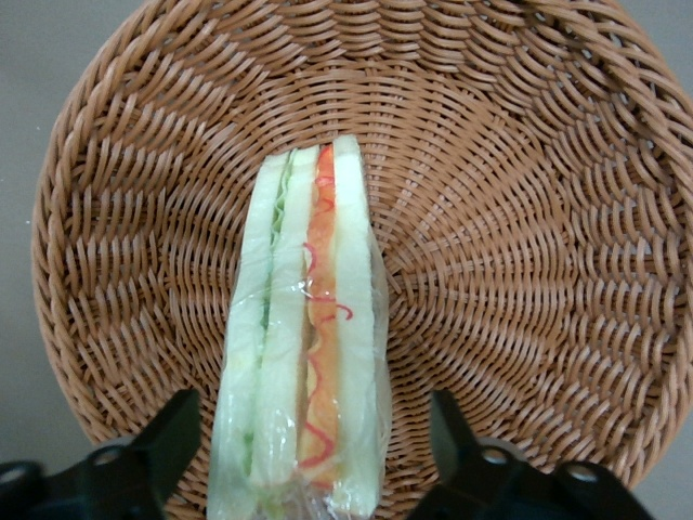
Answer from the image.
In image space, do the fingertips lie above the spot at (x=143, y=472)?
Yep.
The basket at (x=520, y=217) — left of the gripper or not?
Nope.
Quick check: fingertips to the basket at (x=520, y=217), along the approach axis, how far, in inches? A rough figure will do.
2 in.
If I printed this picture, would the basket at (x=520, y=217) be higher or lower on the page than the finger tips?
Higher.
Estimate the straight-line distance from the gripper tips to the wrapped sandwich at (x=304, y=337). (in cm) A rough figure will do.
4 cm.
